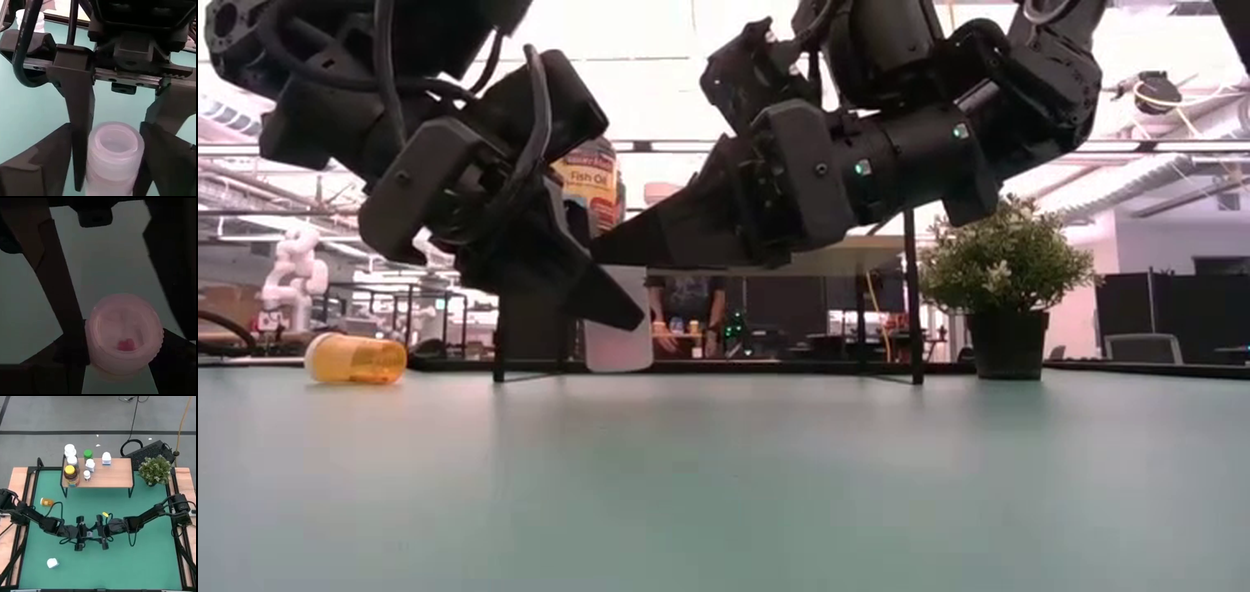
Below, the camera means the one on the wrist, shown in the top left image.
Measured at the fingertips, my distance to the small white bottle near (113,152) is 20 mm.
